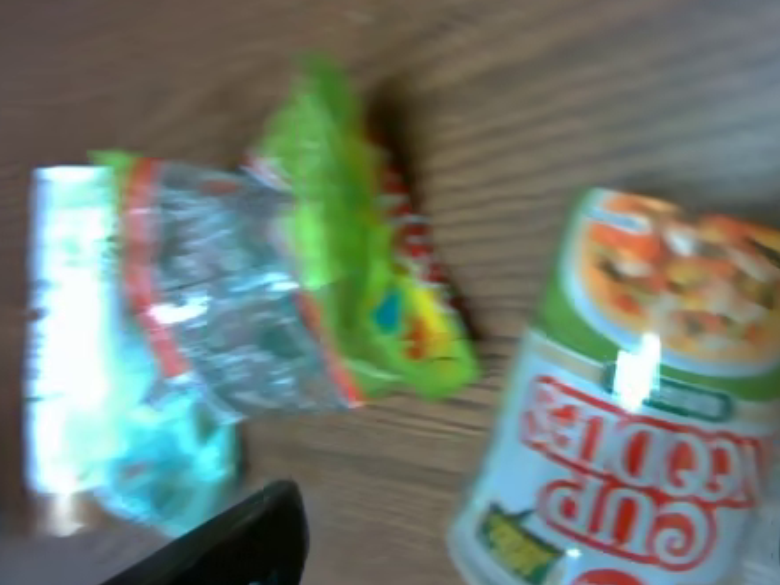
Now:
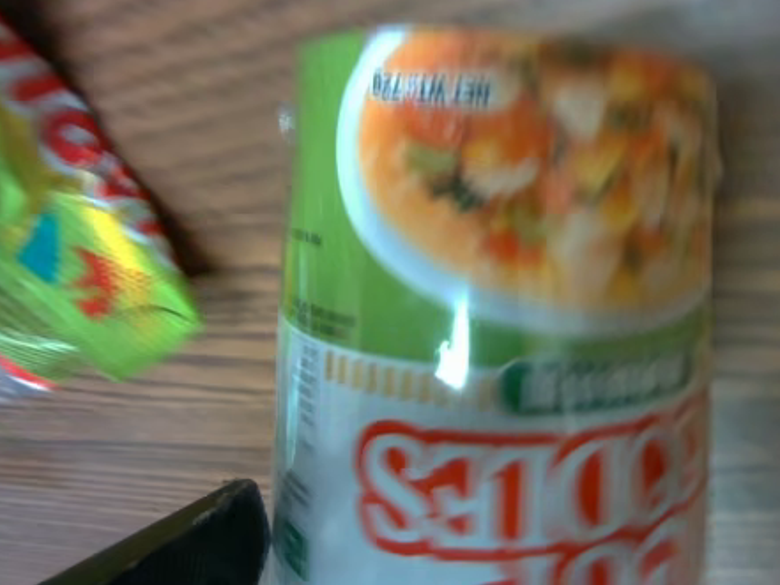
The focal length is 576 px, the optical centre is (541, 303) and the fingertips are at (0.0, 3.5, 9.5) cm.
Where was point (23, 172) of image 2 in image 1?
[386, 261]
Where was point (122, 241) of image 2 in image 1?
[432, 311]
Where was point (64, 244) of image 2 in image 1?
[400, 310]
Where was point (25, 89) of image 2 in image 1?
[394, 211]
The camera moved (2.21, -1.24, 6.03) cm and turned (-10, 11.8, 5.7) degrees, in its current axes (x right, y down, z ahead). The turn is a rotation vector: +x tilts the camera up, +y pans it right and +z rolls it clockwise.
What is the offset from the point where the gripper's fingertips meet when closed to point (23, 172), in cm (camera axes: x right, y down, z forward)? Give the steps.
In image 1: (386, 261)
Lens distortion: small
Corrected for the turn = (386, 261) rotated by (10, -11.8, -5.7) degrees = (233, 173)
Disparity in x = 233 - 23 = 210 px
Pixels from centre = 233 - 541 = -308 px
Depth = (focal length × move right - pixels from centre × move ahead) / disparity = (576 × 2.21 - (-308) × 6.03) / 210 = (1272.96 - (-1857.24)) / 210 = 3130.2 / 210 = 14.9 cm
Right of the camera ≈ -13.6 cm
Down from the camera ≈ -3.4 cm
From the fingertips = (right, down, depth) - fingertips = (-13.6, -3.4, 14.9) - (0.0, 3.5, 9.5) = (-13.6, -6.9, 5.4) cm
Would the fingertips close on that exact spot? no
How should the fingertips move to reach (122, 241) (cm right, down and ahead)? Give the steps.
In image 1: (432, 311)
Lens distortion: small
Corrected for the turn = (432, 311) rotated by (10, -11.8, -5.7) degrees = (296, 225)
Disparity in x = 296 - 122 = 174 px
Pixels from centre = 296 - 541 = -245 px
Depth = (focal length × move right - pixels from centre × move ahead) / disparity = (576 × 2.21 - (-245) × 6.03) / 174 = (1272.96 - (-1477.35)) / 174 = 2750.31 / 174 = 15.8 cm
Right of the camera = (x - centre x) × depth / focal length = (122 - 541) × 15.8 / 576 = -11.5 cm
Down from the camera = (y - centre y) × depth / focal length = (241 - 303) × 15.8 / 576 = -1.7 cm
From the fingertips = (right, down, depth) - fingertips = (-11.5, -1.7, 15.8) - (0.0, 3.5, 9.5) = (-11.5, -5.2, 6.3) cm
Would the fingertips close on that exact spot? no
